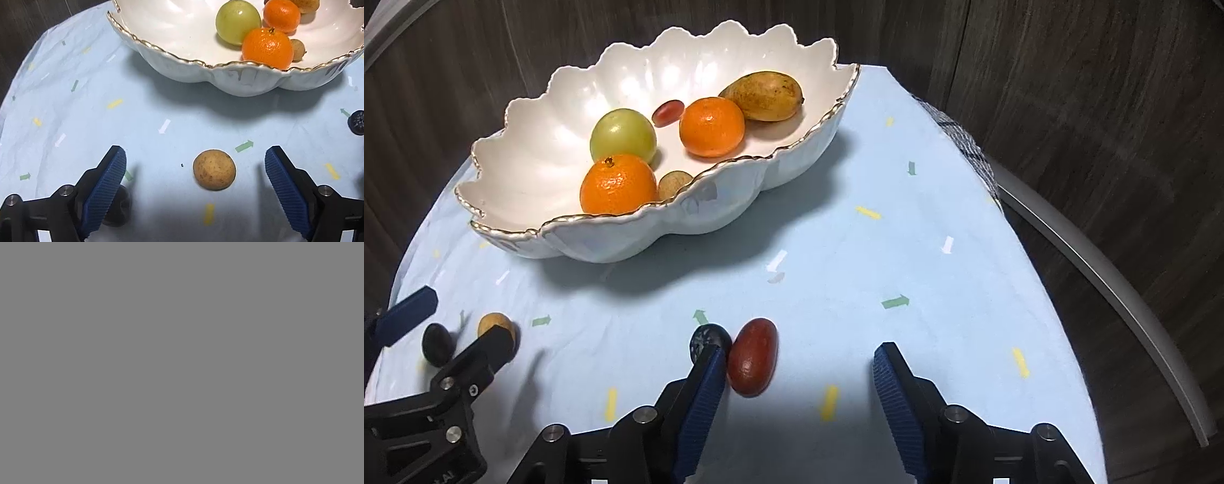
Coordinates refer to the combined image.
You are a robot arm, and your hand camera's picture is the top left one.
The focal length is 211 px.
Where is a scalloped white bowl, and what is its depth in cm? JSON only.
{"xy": [164, 4], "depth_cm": 26.9}
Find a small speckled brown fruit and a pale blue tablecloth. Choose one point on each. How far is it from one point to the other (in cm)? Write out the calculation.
Small speckled brown fruit: at (214, 169), depth: about 12.1 cm
Pale blue tablecloth: at (143, 106), depth: about 18.3 cm
Gap in the image plane: about 6.7 cm
Depth gap = 18.3 - 12.1 = 6.2 cm
Distance = sqrt(gap in the image plane^2 + depth gap^2) = sqrt(6.7^2 + 6.2^2) = 9.1 cm
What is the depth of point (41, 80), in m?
0.22
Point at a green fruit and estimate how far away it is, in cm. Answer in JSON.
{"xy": [238, 21], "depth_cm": 19.3}
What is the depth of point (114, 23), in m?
0.15
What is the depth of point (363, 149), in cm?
13.0
